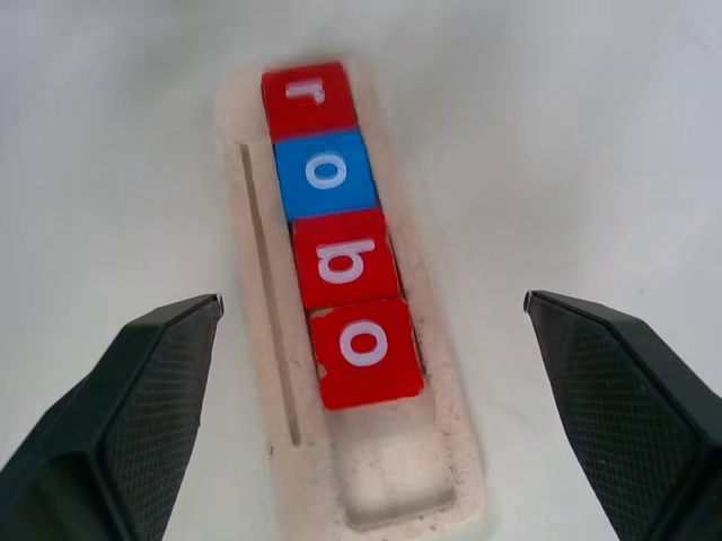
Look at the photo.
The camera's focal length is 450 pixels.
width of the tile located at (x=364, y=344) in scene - 2.9 centimetres.
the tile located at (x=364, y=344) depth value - 13.0 centimetres.
